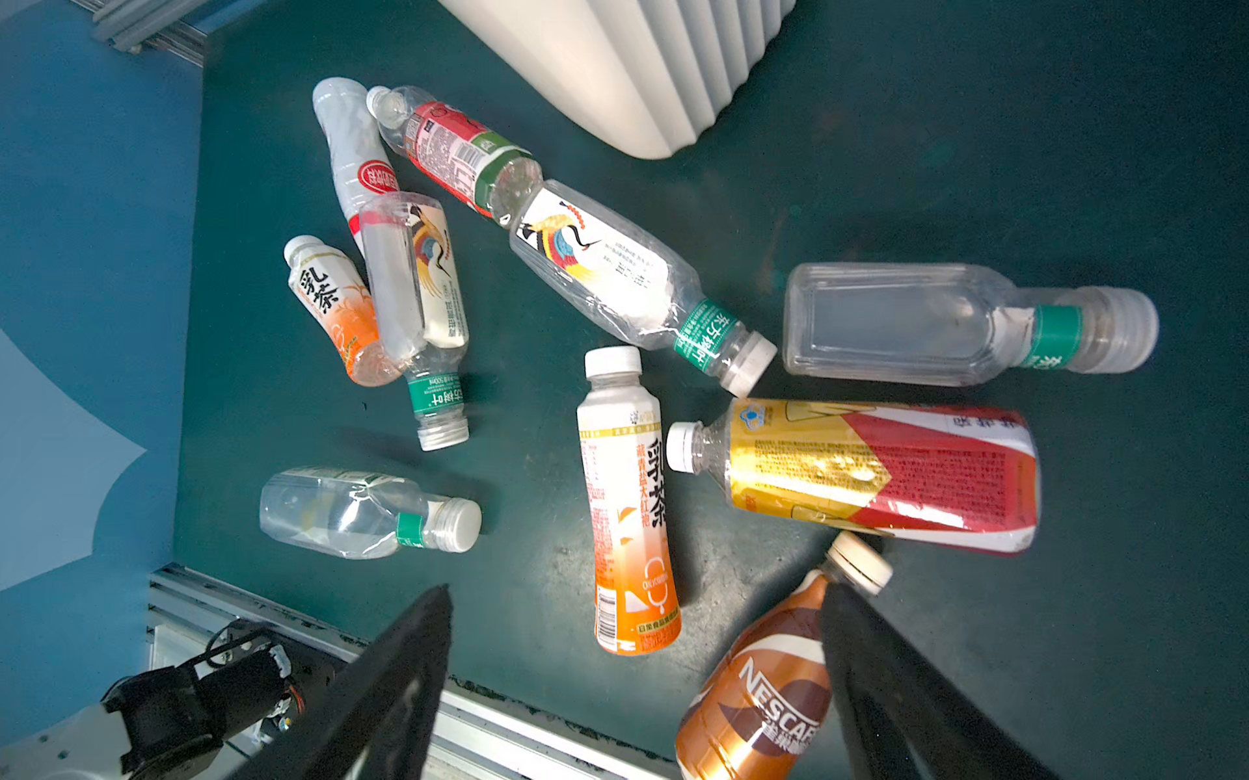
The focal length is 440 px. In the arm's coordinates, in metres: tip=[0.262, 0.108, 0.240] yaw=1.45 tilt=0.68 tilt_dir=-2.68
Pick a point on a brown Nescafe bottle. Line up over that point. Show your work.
Brown Nescafe bottle: at (756, 713)
Going straight down, the gripper lands at: (743, 478)
Offset right in the picture ~ 0.003 m
Offset up in the picture ~ -0.122 m
Picture right, in the arm's axes = (cos(yaw), sin(yaw)) = (cos(1.45), sin(1.45)) = (0.121, 0.993)
Picture up, in the arm's axes = (-sin(yaw), cos(yaw)) = (-0.993, 0.121)
Move = offset right * picture right + offset up * picture up = 0.003 * (0.121, 0.993) + (-0.122) * (-0.993, 0.121) = (0.122, -0.012) m
New position = tip + move = (0.262, 0.108) + (0.122, -0.012) = (0.384, 0.096) m
Distance to move = sqrt(0.122**2 + (-0.012)**2) = 0.123 m
Lined up to begin with (within 0.02 m)? 0.123 >= 0.02, so no
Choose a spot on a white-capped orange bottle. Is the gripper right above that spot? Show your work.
White-capped orange bottle: at (618, 415)
Going straight down, the gripper lands at: (743, 478)
Offset right in the picture ~ -0.081 m
Offset up in the picture ~ 0.031 m
Picture right, in the arm's axes = (cos(yaw), sin(yaw)) = (cos(1.45), sin(1.45)) = (0.121, 0.993)
Picture up, in the arm's axes = (-sin(yaw), cos(yaw)) = (-0.993, 0.121)
Move = offset right * picture right + offset up * picture up = -0.081 * (0.121, 0.993) + 0.031 * (-0.993, 0.121) = (-0.041, -0.077) m
New position = tip + move = (0.262, 0.108) + (-0.041, -0.077) = (0.221, 0.031) m
Distance to move = sqrt((-0.041)**2 + (-0.077)**2) = 0.087 m
Lined up (within 0.02 m)? 0.087 >= 0.02, so no
